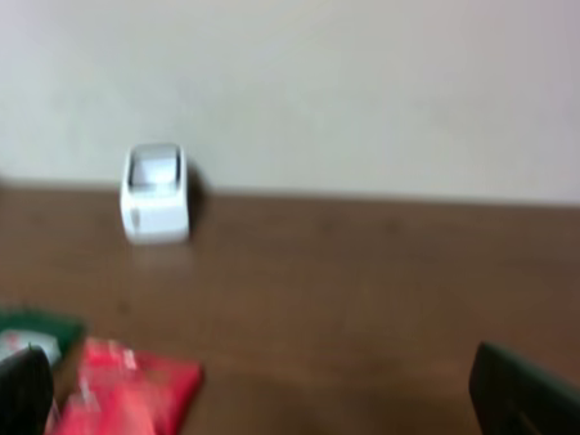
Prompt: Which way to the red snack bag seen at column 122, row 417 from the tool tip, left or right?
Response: Left

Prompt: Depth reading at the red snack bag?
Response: 0.322 metres

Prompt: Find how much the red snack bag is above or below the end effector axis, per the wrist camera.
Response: 0.195 metres down

